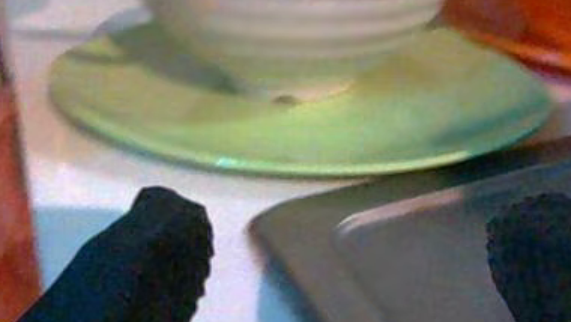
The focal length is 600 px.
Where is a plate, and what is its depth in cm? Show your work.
Position in the image: (451, 100)
Edge pixels: (51, 96), (550, 104)
Span in pixels = √((550 − 51)² + (104 − 96)²) = 499 px
Real span ≈ 21.8 cm
Depth = focal length × real span ÷ span in pixels = 600 × 21.8 ÷ 499 = 26.2 cm
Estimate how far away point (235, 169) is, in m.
0.23
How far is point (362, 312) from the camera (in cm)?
16.8
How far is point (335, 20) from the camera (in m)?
0.23
